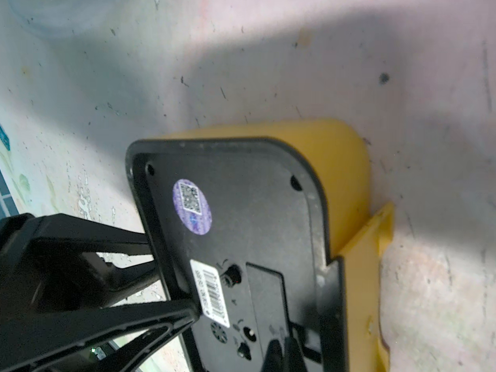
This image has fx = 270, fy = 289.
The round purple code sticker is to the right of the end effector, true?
no

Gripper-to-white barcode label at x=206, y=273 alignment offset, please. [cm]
3.0 cm left and 1.2 cm up.

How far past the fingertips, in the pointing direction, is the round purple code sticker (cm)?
Roughly 2.8 cm ahead of the tips.

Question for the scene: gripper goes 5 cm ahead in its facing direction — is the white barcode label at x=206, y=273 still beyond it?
no

